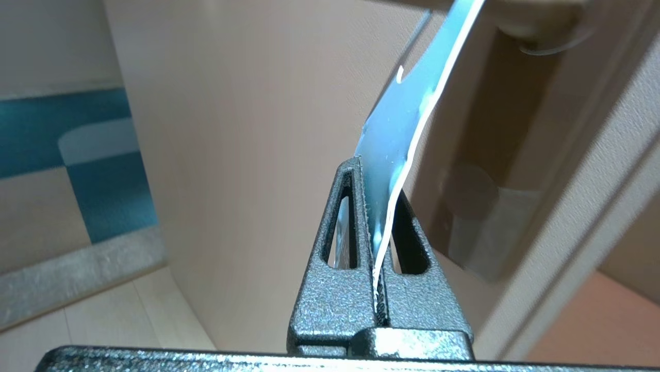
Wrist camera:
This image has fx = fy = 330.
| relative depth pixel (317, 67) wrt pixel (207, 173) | -28.8 centimetres |
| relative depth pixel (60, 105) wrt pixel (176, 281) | 118.7 centimetres |
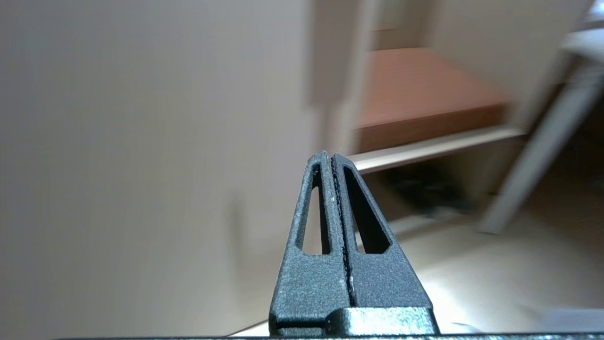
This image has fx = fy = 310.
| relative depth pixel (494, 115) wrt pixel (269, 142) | 42.9 centimetres |
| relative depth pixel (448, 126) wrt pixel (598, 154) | -67.9 centimetres |
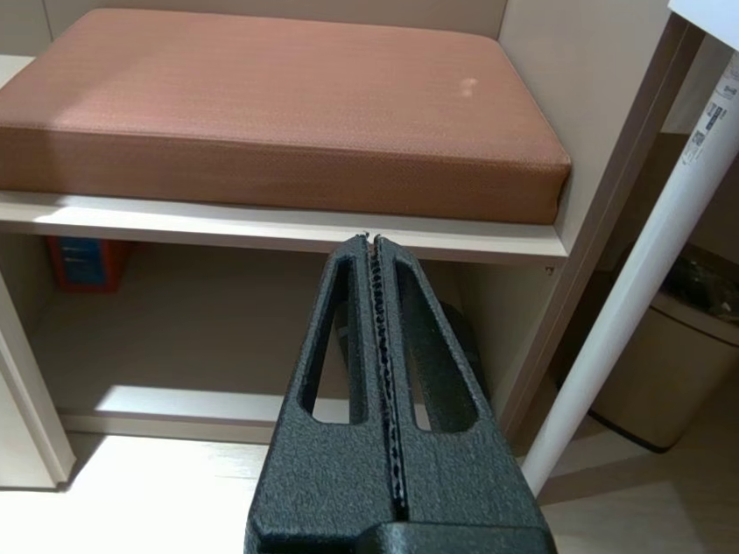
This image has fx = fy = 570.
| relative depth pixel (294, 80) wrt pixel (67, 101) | 10.8 centimetres |
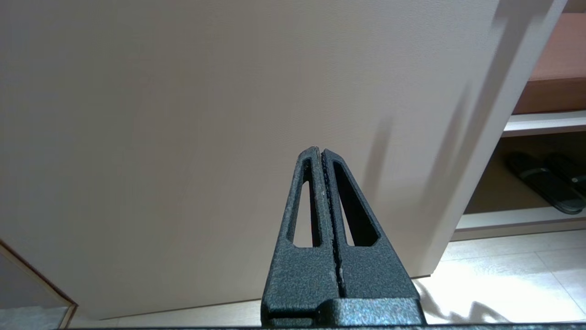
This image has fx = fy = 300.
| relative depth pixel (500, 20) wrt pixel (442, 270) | -46.5 centimetres |
